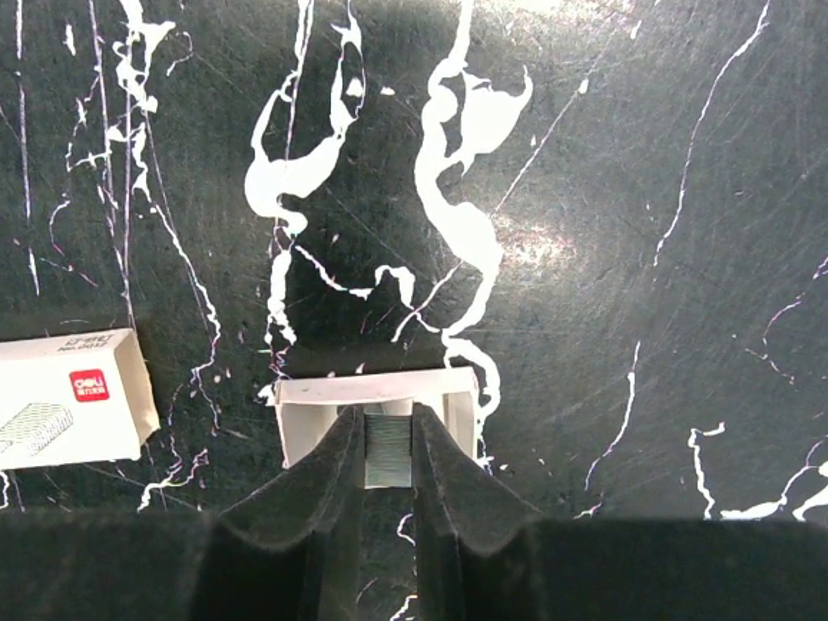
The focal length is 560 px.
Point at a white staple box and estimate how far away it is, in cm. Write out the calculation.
Location: (47, 400)
Opposite edges: (39, 338), (49, 465)
Apparent size = √((49 − 39)² + (465 − 338)²) = 127 px
Actual size ≈ 3.3 cm
Distance = focal length × actual size ÷ apparent size = 560 × 3.3 ÷ 127 = 14.6 cm
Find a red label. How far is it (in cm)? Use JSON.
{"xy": [89, 386], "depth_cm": 13.8}
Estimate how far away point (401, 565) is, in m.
0.196
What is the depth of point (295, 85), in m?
0.123
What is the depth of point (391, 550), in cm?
19.2
